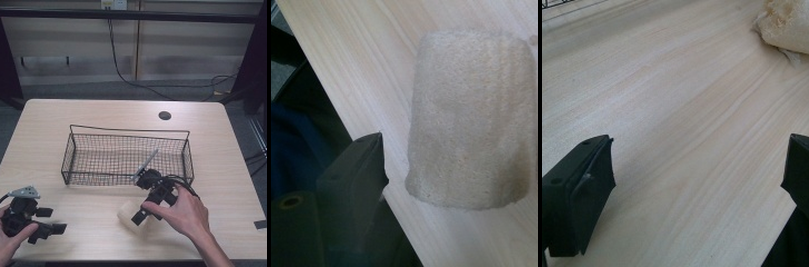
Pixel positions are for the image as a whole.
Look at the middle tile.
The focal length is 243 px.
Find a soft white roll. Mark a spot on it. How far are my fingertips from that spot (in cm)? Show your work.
Where the fingertips would meet: pixel (461, 147), depth ~ 11.2 cm
Soft white roll: pixel (473, 119), depth ~ 10.1 cm
Forward = object depth - fingertip depth = 10.1 - 11.2 = -1.1 cm
Right of the fingertips ~ 0.4 cm
Down from the fingertips ~ -1.2 cm
Total distance = sqrt(forward**2 + right**2 + down**2) = sqrt((-1.1)**2 + 0.4**2 + (-1.2)**2) = 1.7 cm
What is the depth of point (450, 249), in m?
0.174
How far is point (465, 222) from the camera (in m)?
0.168
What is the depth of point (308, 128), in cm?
28.7
